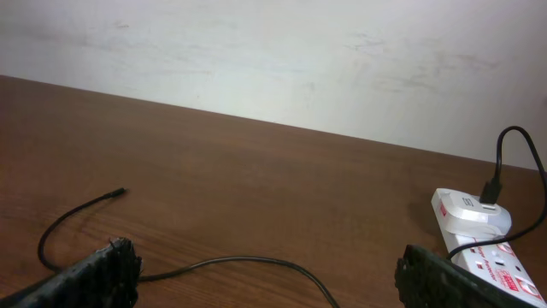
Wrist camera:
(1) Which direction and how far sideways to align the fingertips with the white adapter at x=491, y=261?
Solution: Right by 23.4 cm
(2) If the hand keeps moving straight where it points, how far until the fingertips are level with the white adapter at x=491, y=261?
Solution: Approx. 15.0 cm
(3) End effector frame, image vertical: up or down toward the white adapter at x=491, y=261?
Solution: Down
